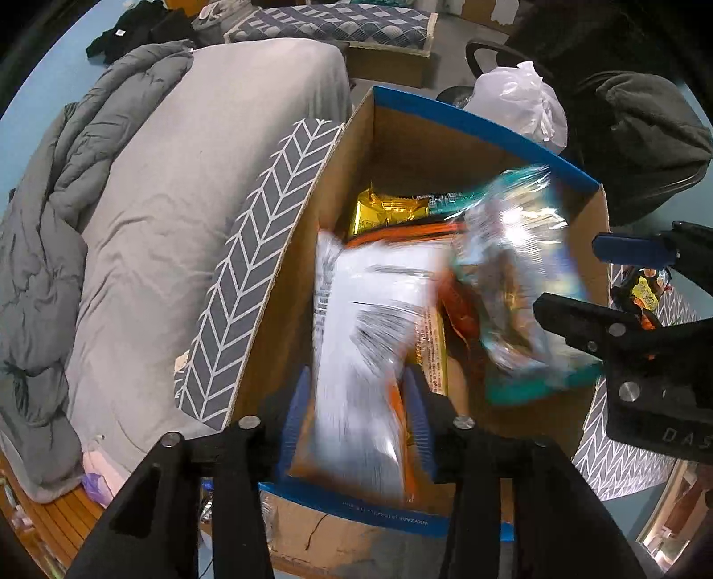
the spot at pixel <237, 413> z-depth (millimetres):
142
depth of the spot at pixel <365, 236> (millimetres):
204
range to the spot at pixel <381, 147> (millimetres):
243
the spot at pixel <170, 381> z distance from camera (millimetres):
510
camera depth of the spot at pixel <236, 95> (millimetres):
623
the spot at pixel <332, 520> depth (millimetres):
813
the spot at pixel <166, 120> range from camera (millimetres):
633
